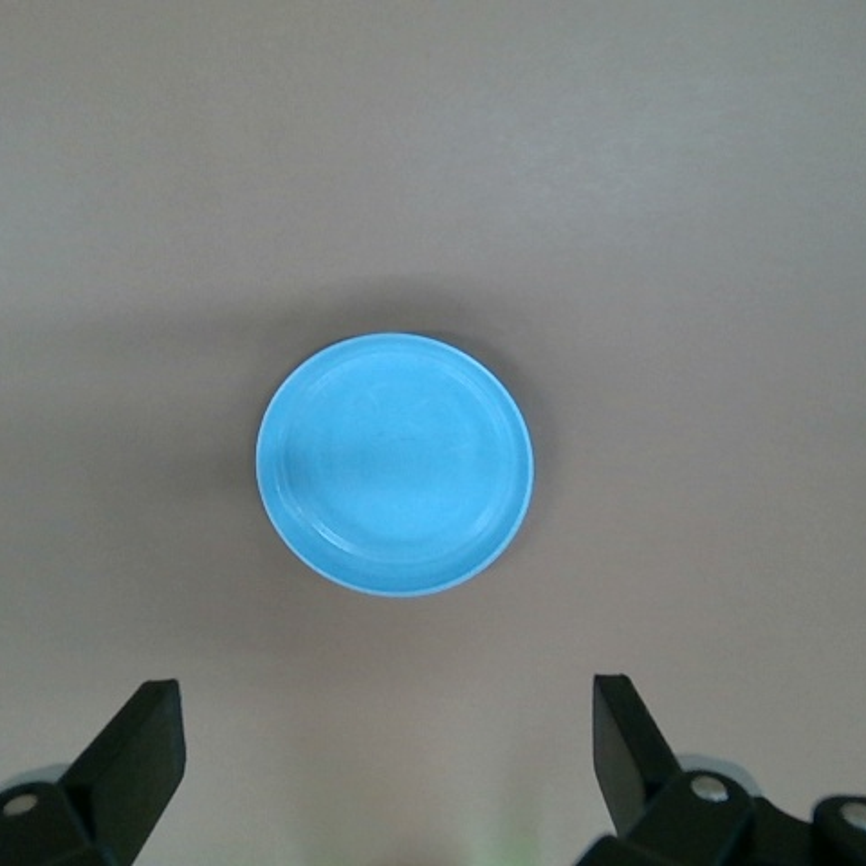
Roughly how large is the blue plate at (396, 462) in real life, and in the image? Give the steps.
True span ≈ 19.6 cm
Edges: (257, 465), (533, 465)
Apparent span = 533 - 257 = 276 px
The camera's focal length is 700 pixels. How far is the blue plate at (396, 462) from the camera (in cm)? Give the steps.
Distance from the camera = focal length * true span / apparent span = 700 * 19.6 / 276 = 49.7 cm
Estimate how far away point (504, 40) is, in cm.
43.6
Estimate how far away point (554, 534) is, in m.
0.531
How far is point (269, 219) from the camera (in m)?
0.474
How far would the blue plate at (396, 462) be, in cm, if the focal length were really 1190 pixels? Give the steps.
Distance from the camera = focal length * true span / apparent span = 1190 * 19.6 / 276 = 84.5 cm
